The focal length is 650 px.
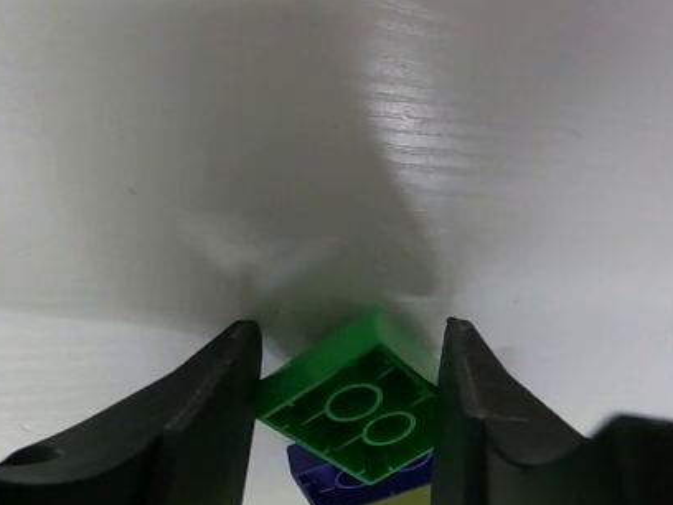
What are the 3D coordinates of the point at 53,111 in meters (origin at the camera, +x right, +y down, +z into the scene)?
(-0.045, -0.022, 0.104)

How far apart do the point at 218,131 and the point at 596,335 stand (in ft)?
0.411

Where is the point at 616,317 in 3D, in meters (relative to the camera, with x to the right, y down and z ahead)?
(0.078, 0.018, 0.178)

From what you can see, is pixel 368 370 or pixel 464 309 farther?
pixel 464 309

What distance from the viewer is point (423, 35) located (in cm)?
11.0

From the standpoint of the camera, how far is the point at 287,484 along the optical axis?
200 millimetres

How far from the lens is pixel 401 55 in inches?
4.38

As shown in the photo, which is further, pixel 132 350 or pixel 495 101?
pixel 132 350

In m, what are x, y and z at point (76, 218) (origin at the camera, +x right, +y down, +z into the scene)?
(-0.047, -0.006, 0.119)

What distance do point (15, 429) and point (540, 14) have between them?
0.478 feet

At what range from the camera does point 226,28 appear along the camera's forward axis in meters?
0.102

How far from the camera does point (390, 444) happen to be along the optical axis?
16.3cm

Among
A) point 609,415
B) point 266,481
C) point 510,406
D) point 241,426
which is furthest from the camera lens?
point 609,415

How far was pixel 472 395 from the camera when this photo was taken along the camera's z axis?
96mm

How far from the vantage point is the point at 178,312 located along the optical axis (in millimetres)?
140

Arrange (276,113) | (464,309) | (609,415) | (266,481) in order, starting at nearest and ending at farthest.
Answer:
(276,113) → (464,309) → (266,481) → (609,415)

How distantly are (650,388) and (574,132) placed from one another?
0.392 feet

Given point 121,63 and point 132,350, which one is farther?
point 132,350

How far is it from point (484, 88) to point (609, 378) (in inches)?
4.78

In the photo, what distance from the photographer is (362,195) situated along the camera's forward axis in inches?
5.10

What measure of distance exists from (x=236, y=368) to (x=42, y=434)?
0.065 m

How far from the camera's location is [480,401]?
0.094 m

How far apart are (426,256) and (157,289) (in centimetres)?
5.9
